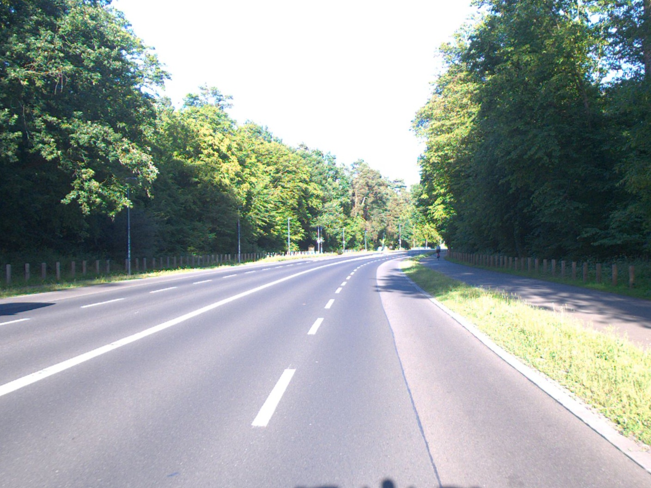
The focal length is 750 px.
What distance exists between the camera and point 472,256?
191ft

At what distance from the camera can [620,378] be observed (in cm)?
802

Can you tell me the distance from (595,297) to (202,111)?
6292 cm

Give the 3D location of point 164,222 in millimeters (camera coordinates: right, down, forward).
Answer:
(-12009, -1546, 56849)

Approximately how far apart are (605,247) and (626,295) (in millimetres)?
13635

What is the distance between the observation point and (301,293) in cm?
2356

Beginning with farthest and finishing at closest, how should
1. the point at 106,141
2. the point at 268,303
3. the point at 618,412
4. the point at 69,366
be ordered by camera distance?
the point at 106,141 → the point at 268,303 → the point at 69,366 → the point at 618,412

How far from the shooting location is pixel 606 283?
24.8 m

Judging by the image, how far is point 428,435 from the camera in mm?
6134

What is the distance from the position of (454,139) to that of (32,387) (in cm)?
4590

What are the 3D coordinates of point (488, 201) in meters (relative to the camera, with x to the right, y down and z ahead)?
(10.05, -2.54, 45.53)

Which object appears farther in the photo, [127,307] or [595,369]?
[127,307]

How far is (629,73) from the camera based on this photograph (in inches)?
862

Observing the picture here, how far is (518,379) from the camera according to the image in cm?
866

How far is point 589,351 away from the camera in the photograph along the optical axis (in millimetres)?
9467

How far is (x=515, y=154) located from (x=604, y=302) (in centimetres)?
1500

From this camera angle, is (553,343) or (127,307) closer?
(553,343)

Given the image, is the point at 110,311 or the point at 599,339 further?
the point at 110,311

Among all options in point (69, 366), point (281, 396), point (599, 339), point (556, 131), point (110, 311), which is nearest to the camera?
point (281, 396)

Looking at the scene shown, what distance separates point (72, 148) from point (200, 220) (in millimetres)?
32492

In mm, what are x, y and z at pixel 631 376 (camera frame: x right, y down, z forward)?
(3314, 1363, 7862)

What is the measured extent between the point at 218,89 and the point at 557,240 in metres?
50.4

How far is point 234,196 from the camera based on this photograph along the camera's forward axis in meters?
71.0
